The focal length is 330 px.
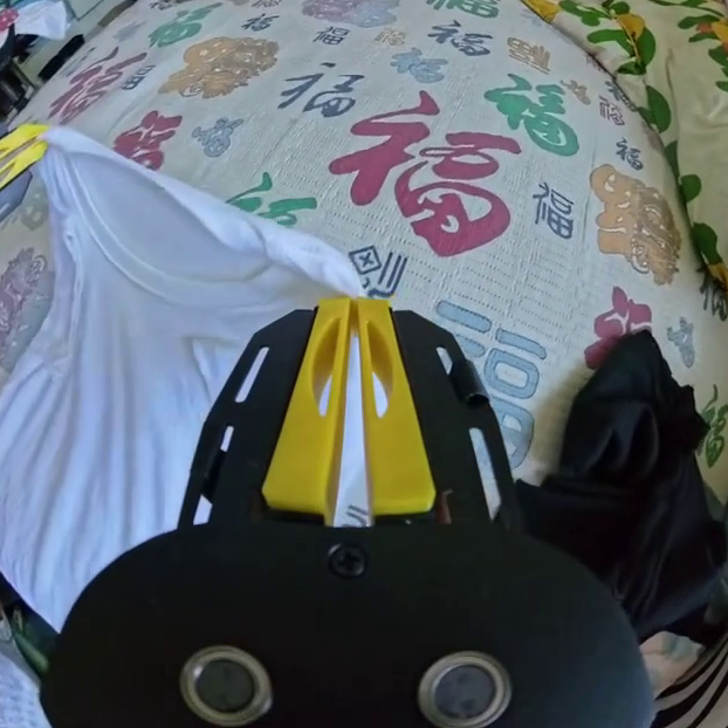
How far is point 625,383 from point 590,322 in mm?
81

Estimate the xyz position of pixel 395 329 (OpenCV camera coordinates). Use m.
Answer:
(0.010, -0.011, 0.105)

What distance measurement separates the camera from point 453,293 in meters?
0.32

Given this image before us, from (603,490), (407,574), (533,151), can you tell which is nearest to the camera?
(407,574)

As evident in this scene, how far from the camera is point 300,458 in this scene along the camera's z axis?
71 mm

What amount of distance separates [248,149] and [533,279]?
1.219 ft

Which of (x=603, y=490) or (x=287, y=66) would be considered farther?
(x=287, y=66)

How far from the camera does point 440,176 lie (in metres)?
0.34

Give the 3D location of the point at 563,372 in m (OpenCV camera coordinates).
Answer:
(0.215, 0.015, 0.323)

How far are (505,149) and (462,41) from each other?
0.27 metres

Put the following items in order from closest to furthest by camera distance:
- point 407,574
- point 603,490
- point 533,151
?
point 407,574
point 603,490
point 533,151

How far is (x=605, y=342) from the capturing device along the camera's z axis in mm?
329

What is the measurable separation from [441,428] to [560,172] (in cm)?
45.3

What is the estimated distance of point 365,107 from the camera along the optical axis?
1.133ft

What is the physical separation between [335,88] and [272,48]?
0.550ft

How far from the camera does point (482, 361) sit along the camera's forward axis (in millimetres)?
315

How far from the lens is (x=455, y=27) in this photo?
376mm

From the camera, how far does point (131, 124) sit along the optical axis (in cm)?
33.8

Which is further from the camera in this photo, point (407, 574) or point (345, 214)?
point (345, 214)

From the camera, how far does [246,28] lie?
36.8 centimetres

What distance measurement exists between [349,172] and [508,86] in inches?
12.54

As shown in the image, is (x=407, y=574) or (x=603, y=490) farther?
(x=603, y=490)

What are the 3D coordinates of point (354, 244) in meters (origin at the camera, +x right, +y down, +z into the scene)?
(-0.010, -0.122, 0.323)
